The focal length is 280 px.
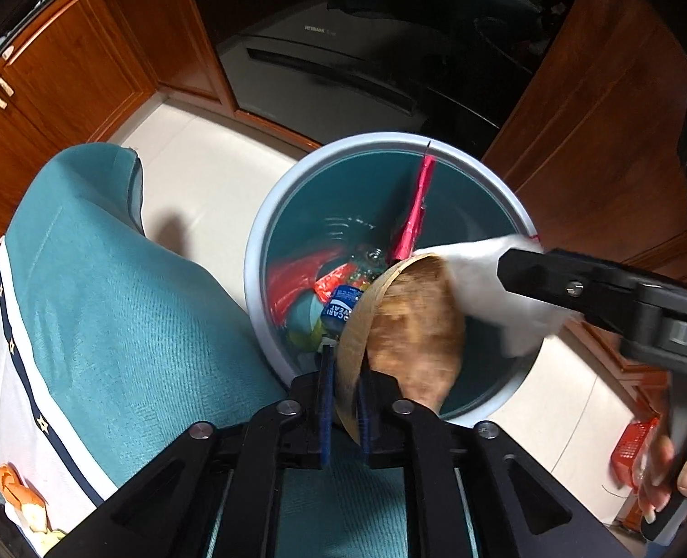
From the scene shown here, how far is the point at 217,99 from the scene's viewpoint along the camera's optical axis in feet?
2.033

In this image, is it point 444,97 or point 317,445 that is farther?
point 444,97

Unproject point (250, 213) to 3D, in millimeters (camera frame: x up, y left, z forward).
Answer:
(169, 238, 677)

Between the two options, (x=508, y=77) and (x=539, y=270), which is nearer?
(x=539, y=270)

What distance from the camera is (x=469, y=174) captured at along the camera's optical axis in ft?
0.709

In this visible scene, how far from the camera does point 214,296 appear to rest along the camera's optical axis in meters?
0.178

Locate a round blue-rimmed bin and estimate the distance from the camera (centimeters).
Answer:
[274, 216], 19.2 centimeters

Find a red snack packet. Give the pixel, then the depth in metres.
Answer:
(415, 207), 0.180 metres

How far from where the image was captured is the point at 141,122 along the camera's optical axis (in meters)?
0.757

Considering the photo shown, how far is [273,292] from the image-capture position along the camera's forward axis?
203 millimetres

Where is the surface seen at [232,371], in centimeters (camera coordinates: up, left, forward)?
(-4.3, 5.2, 11.9)

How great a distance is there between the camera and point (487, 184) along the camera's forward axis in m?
0.211

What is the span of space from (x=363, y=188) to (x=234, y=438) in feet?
0.775

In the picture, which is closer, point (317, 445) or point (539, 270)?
point (317, 445)

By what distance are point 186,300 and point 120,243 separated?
0.222 feet

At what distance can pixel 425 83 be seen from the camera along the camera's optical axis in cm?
29.4

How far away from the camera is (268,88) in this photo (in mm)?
484

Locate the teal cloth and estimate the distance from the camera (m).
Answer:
(120,316), 0.116 m

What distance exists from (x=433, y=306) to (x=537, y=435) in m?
0.716

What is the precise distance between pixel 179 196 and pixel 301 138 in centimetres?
40.0

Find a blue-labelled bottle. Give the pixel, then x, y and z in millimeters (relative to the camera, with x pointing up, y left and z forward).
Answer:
(340, 307), at (-34, 3, 333)
